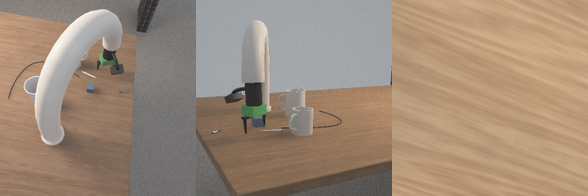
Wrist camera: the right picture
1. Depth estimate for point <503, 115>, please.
12.6 cm
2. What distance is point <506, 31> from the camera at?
11.3 cm
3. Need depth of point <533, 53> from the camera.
11.7 cm
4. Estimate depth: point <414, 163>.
13.3 cm
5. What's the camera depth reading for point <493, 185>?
13.9 cm
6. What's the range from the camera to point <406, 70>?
11.7 cm
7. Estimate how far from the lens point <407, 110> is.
12.3 cm
